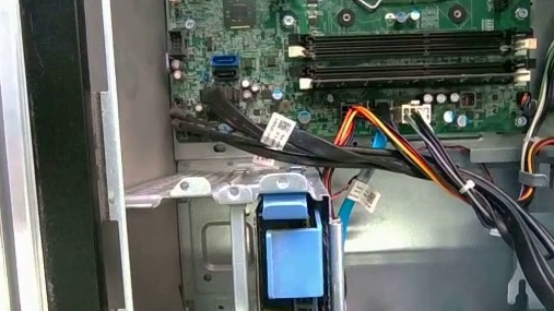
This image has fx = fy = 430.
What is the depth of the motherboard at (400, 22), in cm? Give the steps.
Actual size ≈ 24.2 cm
Edge pixels: (168, 22), (529, 22)
Size in the image = 529 - 168 = 361 px
Depth = focal length · actual size / size in the image = 430 · 24.2 / 361 = 28.8 cm
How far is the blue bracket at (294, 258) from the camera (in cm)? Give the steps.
Actual size ≈ 3.9 cm
Edge pixels: (289, 194), (298, 296)
Size in the image = √((298 - 289)² + (296 - 194)²) = 102 px
Depth = focal length · actual size / size in the image = 430 · 3.9 / 102 = 16.4 cm
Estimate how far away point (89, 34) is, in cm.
14.1
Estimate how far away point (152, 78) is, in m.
0.253
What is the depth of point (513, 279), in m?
0.262
